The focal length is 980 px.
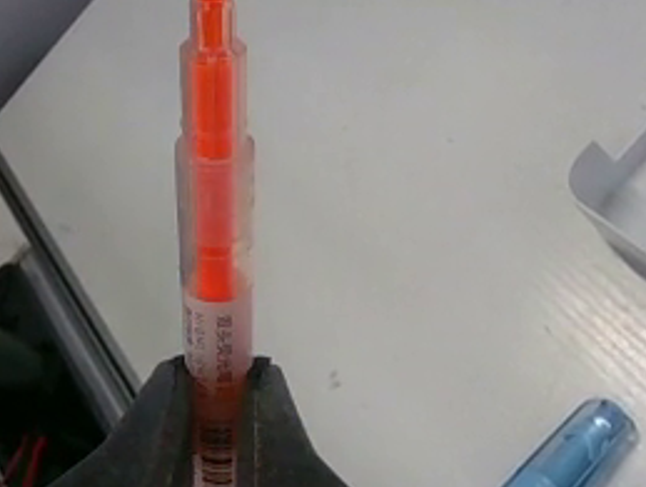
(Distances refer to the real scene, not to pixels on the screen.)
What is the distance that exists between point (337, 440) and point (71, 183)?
286 mm

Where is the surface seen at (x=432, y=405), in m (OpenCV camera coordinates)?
(0.046, 0.069, 0.420)

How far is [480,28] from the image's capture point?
495mm

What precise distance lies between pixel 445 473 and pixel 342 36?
0.255 meters

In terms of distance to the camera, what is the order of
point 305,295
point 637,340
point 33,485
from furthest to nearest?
point 33,485 → point 305,295 → point 637,340

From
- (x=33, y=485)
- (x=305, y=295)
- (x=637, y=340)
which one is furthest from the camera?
(x=33, y=485)

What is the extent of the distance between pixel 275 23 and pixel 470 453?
0.968 feet

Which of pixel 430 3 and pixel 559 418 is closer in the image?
pixel 559 418

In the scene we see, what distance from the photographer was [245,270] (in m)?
0.131

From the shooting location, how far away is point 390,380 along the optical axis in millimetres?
437

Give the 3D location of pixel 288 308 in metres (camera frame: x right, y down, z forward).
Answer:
(-0.018, 0.032, 0.487)

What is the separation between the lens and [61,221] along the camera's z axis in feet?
2.034

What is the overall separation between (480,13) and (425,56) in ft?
0.111

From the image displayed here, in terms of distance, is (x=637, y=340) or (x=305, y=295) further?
(x=305, y=295)

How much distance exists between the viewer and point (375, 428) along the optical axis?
431mm

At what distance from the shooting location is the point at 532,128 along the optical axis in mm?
452

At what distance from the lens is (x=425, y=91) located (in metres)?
0.496

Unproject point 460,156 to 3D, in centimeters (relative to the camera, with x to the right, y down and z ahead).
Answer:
(6.4, -4.1, 46.8)

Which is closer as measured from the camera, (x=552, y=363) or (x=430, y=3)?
(x=552, y=363)

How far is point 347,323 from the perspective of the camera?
1.516 ft

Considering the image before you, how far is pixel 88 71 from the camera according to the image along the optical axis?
26.51 inches

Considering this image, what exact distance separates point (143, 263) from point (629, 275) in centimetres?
27.7

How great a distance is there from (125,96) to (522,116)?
0.939ft
